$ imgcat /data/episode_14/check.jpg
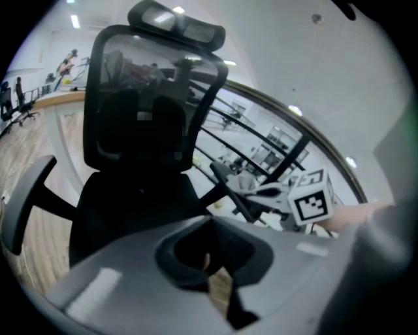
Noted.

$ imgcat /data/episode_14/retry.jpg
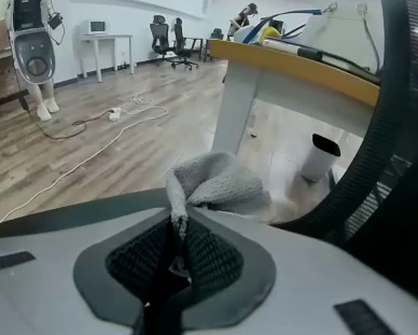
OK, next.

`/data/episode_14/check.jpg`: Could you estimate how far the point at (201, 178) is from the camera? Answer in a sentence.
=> Its depth is about 94.0 cm.
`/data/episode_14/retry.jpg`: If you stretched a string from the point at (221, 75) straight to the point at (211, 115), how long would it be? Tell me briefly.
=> Just about 199.3 cm.
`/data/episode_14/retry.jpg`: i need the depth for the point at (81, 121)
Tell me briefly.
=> Around 118.5 cm.
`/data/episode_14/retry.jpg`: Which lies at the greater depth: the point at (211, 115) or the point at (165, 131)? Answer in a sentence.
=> My answer is the point at (211, 115).
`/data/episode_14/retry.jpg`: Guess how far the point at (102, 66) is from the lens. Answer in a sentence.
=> The point at (102, 66) sits about 221.1 cm away.
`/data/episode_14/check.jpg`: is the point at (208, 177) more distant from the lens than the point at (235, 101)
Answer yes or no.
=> No
